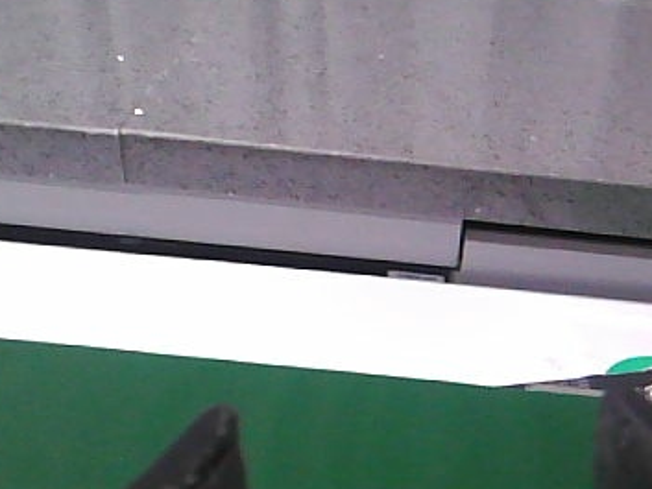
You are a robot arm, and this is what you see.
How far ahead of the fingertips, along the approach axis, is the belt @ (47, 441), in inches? 9.1 inches
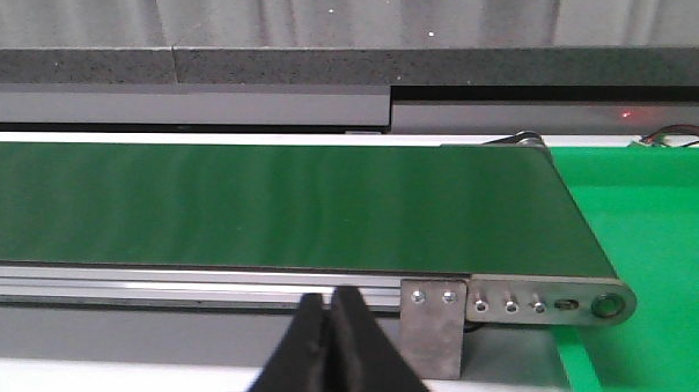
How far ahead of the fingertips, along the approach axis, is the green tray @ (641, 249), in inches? 10.3 inches
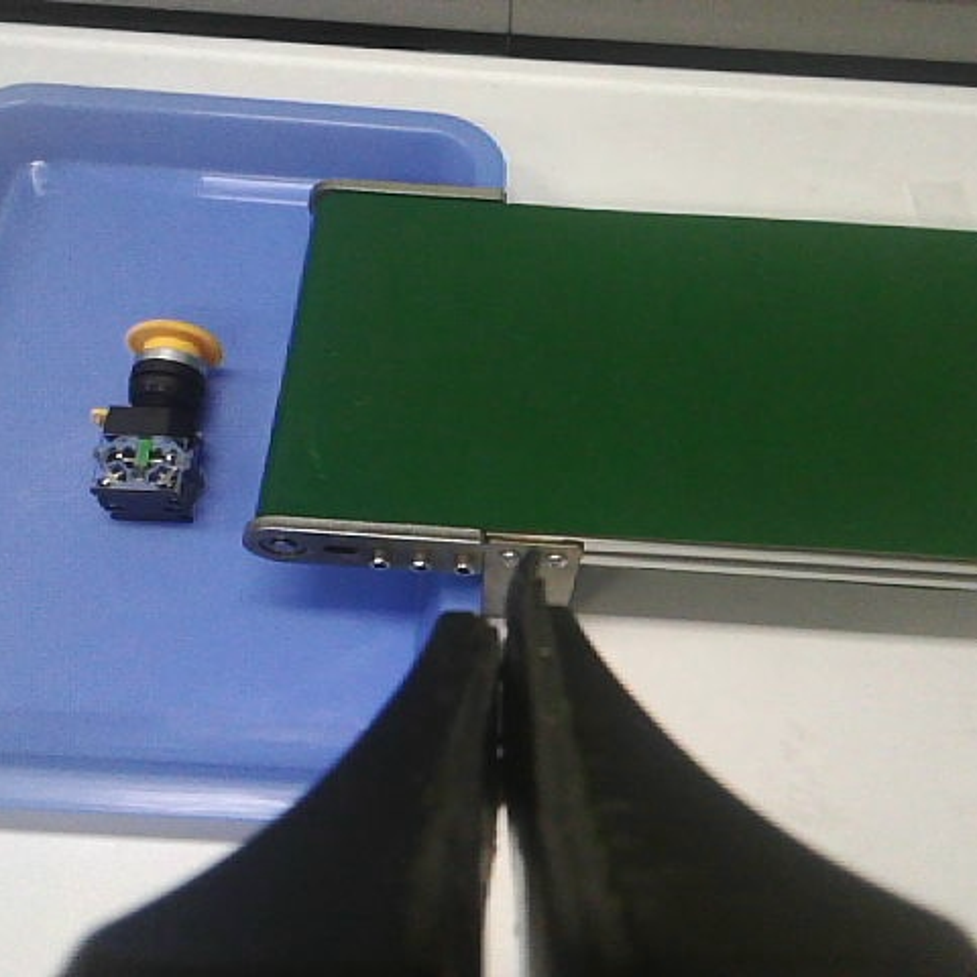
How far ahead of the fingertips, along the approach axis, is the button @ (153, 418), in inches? 10.7 inches
